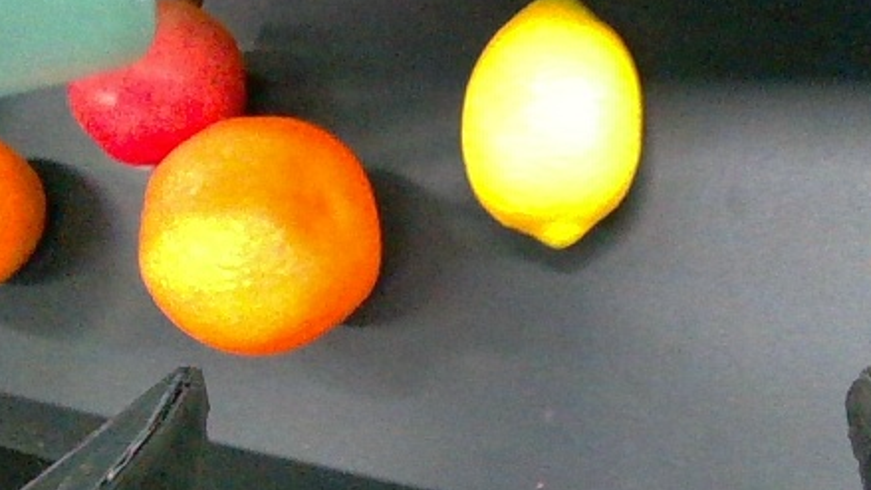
If the lemon were in the middle of the frame, which direction, right or left, would the camera turn to put the red pomegranate there instead?
[A] right [B] left
[B]
If the lemon and the red pomegranate swapped places, which way would the red pomegranate have to move across the image, right or left?
[A] left [B] right
[B]
